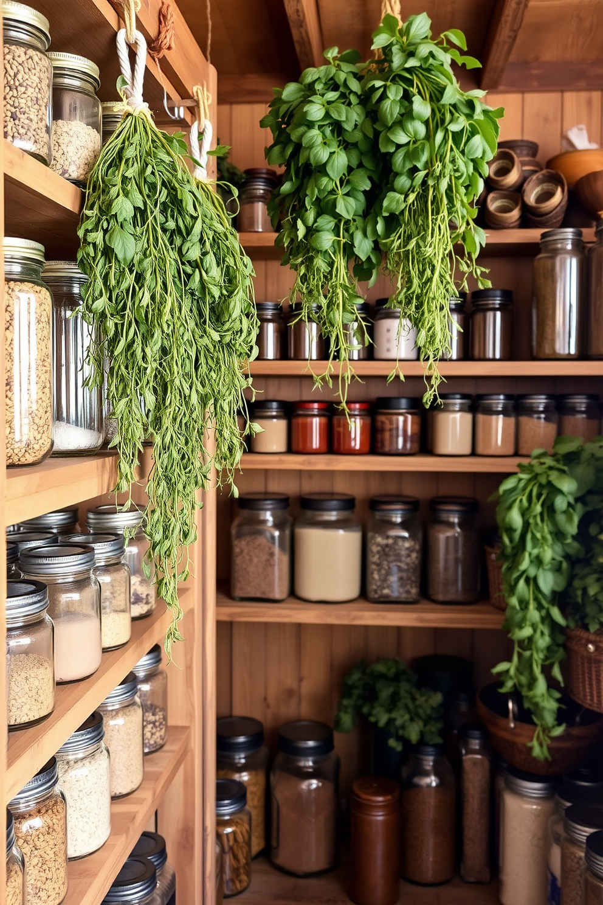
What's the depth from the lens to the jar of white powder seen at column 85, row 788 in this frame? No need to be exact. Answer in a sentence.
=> The camera is 1.2 m from the jar of white powder seen at column 85, row 788.
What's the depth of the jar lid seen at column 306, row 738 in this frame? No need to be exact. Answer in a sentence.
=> The camera is 2.1 m from the jar lid seen at column 306, row 738.
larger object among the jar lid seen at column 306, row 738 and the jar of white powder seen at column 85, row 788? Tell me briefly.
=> Going with the jar of white powder.
